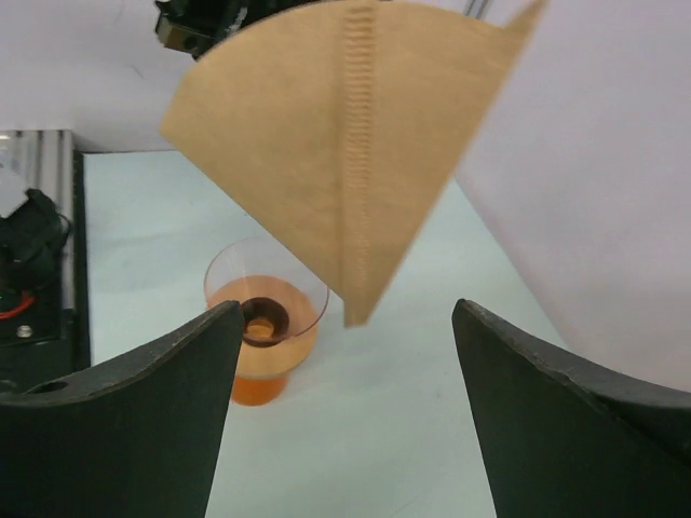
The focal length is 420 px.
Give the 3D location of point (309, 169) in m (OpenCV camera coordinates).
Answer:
(-0.014, -0.030, 0.140)

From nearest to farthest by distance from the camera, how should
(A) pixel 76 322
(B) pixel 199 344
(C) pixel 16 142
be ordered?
1. (B) pixel 199 344
2. (A) pixel 76 322
3. (C) pixel 16 142

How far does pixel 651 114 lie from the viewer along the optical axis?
0.556 meters

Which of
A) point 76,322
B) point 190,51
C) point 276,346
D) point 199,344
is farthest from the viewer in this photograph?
point 76,322

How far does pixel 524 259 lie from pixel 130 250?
672 millimetres

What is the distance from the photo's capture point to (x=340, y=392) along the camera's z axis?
0.567 metres

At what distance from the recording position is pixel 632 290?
60.9 centimetres

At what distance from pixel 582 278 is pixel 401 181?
659 millimetres

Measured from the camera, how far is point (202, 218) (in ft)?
2.261

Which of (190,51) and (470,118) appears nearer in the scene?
(470,118)

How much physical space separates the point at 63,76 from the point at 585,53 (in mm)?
814

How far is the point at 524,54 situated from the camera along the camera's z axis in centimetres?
72.6

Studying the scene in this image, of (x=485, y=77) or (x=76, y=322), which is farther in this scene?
(x=76, y=322)

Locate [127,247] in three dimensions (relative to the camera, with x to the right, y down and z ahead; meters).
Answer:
(-0.330, -0.020, 0.623)

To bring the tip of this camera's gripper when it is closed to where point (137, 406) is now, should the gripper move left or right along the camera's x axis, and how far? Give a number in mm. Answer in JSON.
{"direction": "left", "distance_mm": 39}

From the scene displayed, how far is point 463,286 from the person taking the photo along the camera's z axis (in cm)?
73.8

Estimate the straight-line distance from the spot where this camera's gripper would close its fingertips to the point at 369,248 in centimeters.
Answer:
2.3

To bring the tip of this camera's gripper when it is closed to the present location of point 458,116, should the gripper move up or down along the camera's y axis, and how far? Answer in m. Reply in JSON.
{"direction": "up", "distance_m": 0.058}

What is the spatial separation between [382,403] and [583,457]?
529mm

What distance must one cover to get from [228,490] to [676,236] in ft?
2.098

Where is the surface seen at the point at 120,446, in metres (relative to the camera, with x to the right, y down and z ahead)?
(-0.040, 0.032, 0.072)

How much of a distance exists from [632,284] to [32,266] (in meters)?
0.800

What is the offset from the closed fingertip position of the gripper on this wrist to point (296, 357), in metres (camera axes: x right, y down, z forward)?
(-0.054, 0.082, 0.283)

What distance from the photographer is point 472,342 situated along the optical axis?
12.9 cm

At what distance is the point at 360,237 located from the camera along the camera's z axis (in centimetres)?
14.6

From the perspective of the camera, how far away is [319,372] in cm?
57.6
